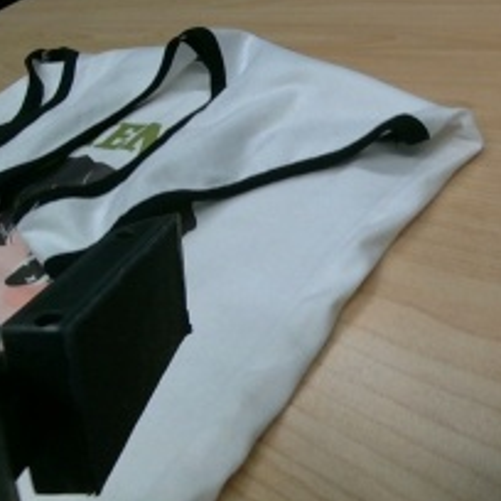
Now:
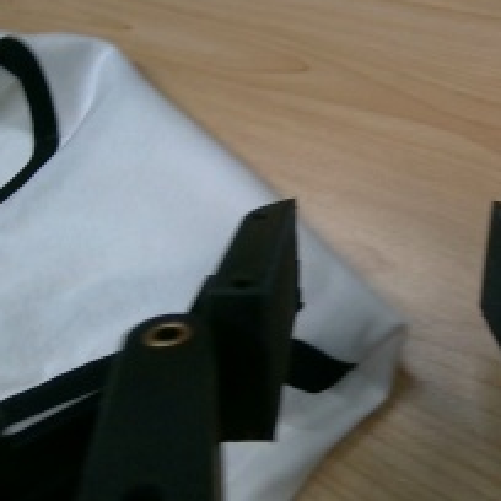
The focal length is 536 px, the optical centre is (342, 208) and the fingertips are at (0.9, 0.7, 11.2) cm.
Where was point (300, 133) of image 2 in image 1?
[398, 63]
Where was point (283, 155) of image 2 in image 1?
[391, 74]
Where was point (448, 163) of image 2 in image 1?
[497, 62]
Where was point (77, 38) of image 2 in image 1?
[232, 30]
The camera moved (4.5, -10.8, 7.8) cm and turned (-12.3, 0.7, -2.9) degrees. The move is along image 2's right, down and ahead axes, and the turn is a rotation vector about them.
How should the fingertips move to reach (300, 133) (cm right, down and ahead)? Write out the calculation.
Match in image 1: (398, 63)
Lens distortion: small
Without the rotation = (398, 63) rotated by (12.3, -0.7, 2.9) degrees = (407, -67)
Disparity in y = -67 - 133 = -200 px
Pixels from centre = -67 - 208 = -275 px
Depth = (focal length * move down - pixels from centre * move ahead) / disparity = (536 * (-10.8) - (-275) * 7.8) / (-200) = (-5788.8 - (-2145)) / (-200) = -3643.8 / (-200) = 18.2 cm
Right of the camera = (x - centre x) * depth / focal length = (300 - 342) * 18.2 / 536 = -1.4 cm
Down from the camera = (y - centre y) * depth / focal length = (133 - 208) * 18.2 / 536 = -2.5 cm
From the fingertips = (right, down, depth) - fingertips = (-1.4, -2.5, 18.2) - (0.9, 0.7, 11.2) = (-2.3, -3.2, 7.0) cm
Would closing now pinch that exact spot? no
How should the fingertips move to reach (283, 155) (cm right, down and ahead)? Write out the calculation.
Match in image 1: (391, 74)
Lens distortion: small
Without the rotation = (391, 74) rotated by (12.3, -0.7, 2.9) degrees = (398, -54)
Disparity in y = -54 - 155 = -209 px
Pixels from centre = -54 - 208 = -262 px
Depth = (focal length * move down - pixels from centre * move ahead) / disparity = (536 * (-10.8) - (-262) * 7.8) / (-209) = (-5788.8 - (-2043.6)) / (-209) = -3745.2 / (-209) = 17.9 cm
Right of the camera = (x - centre x) * depth / focal length = (283 - 342) * 17.9 / 536 = -2.0 cm
Down from the camera = (y - centre y) * depth / focal length = (155 - 208) * 17.9 / 536 = -1.8 cm
From the fingertips = (right, down, depth) - fingertips = (-2.0, -1.8, 17.9) - (0.9, 0.7, 11.2) = (-2.9, -2.5, 6.7) cm
Would closing now pinch that exact spot? no
